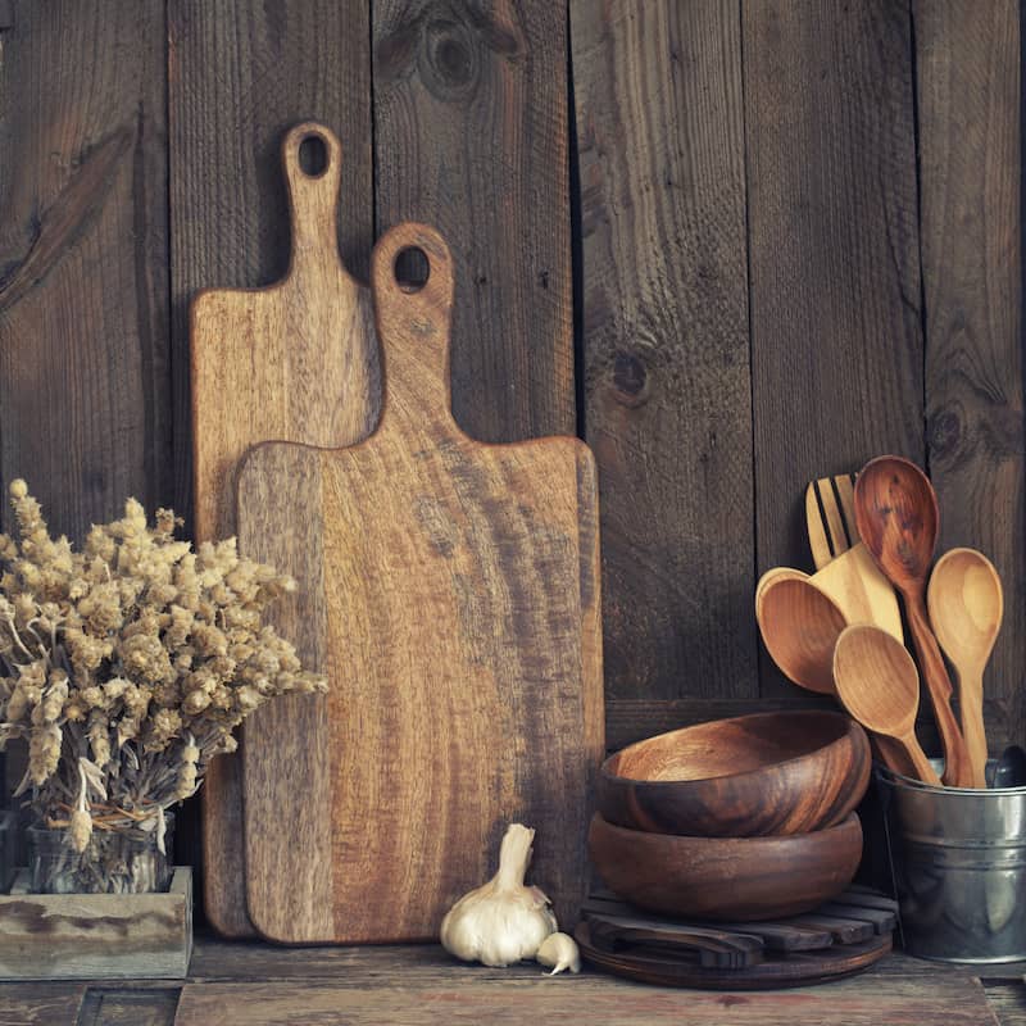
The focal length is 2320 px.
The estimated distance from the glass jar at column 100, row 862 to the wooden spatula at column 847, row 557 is 437mm.
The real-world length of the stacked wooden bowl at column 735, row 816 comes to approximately 141mm.
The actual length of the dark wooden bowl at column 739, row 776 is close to 136mm.
